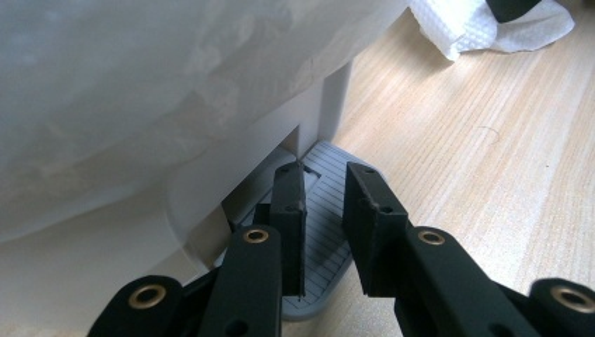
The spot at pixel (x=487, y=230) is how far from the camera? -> 4.8 inches
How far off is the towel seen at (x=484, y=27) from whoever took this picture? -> 7.2 inches
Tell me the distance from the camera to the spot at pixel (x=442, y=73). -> 7.2 inches
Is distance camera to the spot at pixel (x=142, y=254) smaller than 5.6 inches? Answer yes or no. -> yes
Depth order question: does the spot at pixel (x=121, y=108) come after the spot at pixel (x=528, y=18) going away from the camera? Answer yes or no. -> no
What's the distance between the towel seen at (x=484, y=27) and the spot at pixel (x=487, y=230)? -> 5.2 inches
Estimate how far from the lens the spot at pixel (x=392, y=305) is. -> 4.1 inches
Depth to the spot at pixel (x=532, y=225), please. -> 4.8 inches
